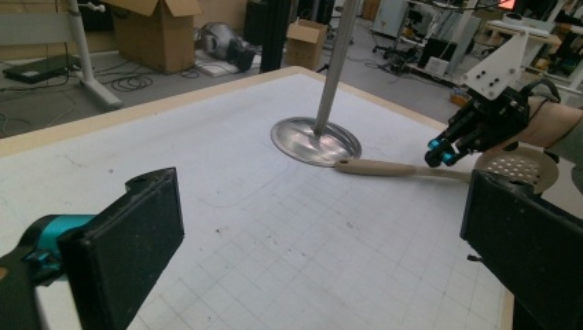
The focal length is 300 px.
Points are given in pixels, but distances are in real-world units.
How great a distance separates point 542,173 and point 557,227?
43.9 centimetres

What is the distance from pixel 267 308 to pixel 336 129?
1.122 feet

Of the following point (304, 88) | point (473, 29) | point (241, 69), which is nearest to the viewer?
point (304, 88)

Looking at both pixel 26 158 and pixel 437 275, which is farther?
pixel 26 158

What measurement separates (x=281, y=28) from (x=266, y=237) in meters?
1.691

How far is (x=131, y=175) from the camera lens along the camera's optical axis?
34.6 cm

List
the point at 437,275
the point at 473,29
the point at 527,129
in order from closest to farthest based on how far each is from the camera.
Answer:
the point at 437,275 → the point at 527,129 → the point at 473,29

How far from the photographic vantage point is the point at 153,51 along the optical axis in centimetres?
213.7

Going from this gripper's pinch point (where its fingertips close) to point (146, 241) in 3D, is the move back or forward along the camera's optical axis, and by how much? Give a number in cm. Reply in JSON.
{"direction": "back", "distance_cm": 4.3}

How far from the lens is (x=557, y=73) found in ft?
12.266

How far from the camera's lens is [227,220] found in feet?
1.036

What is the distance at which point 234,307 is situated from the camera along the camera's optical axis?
0.242 metres

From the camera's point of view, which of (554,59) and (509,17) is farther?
(554,59)

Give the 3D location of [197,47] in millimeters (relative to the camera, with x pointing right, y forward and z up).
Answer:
(-810, 2552, 1010)

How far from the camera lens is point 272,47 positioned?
5.893 ft

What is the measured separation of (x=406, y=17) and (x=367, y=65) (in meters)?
1.003

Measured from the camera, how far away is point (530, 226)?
0.069 metres

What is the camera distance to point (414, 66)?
344.4cm

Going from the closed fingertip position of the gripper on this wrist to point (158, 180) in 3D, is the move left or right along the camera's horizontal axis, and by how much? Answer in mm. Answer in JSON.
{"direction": "left", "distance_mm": 45}

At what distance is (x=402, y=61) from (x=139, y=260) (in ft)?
12.630

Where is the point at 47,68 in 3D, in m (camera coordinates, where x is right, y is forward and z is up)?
(-1.499, 1.816, 0.595)

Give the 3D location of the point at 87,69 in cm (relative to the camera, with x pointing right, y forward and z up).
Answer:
(-117.7, 170.4, 55.1)

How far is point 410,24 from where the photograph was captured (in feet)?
13.278

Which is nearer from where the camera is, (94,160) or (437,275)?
(437,275)

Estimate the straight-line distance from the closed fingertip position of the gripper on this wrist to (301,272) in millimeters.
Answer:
191

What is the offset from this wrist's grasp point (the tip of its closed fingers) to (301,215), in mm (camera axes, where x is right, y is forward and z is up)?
(2, 230, -50)

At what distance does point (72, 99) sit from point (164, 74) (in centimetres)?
65.6
